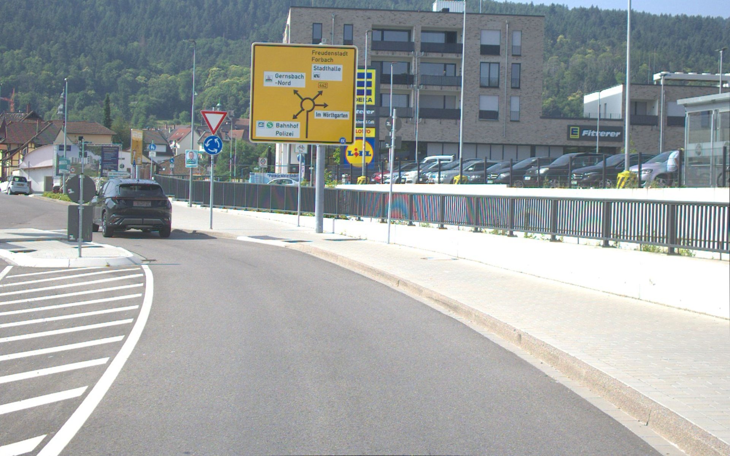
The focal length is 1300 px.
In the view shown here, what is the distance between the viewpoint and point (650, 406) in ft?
30.0

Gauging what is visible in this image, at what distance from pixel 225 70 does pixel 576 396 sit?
95.5 feet

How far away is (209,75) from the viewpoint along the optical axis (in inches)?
1565

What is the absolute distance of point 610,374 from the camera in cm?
1069

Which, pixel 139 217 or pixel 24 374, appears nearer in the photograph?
pixel 24 374

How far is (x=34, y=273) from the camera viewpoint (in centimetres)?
2342

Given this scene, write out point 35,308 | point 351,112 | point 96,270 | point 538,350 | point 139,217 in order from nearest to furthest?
point 538,350
point 35,308
point 96,270
point 139,217
point 351,112

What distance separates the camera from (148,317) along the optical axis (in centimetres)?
1633

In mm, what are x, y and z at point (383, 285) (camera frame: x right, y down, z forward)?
(338, 1017, 21347)

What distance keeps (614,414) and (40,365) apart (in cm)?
518

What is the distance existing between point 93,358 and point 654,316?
6906 mm

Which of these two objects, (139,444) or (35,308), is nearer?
(139,444)

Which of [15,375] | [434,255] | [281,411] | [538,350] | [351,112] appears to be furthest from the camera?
[351,112]

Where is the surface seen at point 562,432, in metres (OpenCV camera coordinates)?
(1.31, 1.36, 8.54)

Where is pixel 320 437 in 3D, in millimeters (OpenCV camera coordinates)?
(-273, 1372, 8417)

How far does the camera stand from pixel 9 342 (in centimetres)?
1345

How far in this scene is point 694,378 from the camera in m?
10.3

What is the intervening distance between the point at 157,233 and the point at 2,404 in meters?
27.9

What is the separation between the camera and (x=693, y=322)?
15.1 meters

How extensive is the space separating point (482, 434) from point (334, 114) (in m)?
30.2

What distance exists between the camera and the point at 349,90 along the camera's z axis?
3839 centimetres

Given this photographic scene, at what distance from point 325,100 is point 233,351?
2576cm

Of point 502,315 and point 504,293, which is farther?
point 504,293
